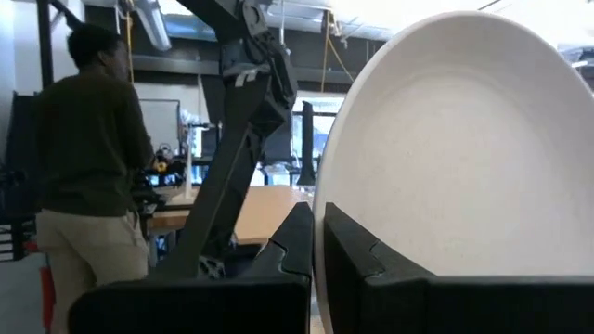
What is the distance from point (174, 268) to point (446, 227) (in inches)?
9.26

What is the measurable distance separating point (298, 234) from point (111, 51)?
1435mm

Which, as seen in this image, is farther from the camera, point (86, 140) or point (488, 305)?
point (86, 140)

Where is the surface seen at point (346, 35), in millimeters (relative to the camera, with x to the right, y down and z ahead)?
(805, -1987, 4630)

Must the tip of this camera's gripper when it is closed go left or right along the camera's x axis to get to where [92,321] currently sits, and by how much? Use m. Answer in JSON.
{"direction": "left", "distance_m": 0.034}

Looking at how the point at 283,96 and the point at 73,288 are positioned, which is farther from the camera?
the point at 73,288

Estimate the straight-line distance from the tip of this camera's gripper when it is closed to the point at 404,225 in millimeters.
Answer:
49

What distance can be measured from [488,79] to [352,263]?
0.133 m

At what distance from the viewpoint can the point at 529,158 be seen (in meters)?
0.153

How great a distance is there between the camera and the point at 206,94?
4.144 m

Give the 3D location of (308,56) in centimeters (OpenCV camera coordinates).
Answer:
(20.7, -159.8, 443.6)

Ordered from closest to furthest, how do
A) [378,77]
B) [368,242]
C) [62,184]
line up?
[368,242] → [378,77] → [62,184]

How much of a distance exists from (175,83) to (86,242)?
334.5 centimetres

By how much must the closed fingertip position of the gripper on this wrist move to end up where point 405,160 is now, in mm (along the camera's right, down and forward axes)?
(40, -20, 28)

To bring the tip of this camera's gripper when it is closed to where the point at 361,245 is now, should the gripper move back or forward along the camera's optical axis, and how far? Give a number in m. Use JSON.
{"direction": "back", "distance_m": 0.038}

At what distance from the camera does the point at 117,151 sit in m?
1.117

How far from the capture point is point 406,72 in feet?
0.432

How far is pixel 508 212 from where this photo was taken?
0.490ft

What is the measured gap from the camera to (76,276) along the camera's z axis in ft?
3.596

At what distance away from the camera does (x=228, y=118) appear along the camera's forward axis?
1.118 feet

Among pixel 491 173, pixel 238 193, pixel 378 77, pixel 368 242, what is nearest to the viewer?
pixel 368 242

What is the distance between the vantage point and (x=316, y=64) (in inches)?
176.28

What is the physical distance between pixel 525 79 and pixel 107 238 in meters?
1.270

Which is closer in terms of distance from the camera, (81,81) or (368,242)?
(368,242)

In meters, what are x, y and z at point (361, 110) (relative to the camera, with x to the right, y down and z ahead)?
(0.027, -0.022, 0.122)

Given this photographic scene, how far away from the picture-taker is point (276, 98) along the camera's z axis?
1.146 feet

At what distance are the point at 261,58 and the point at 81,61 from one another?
121.0 centimetres
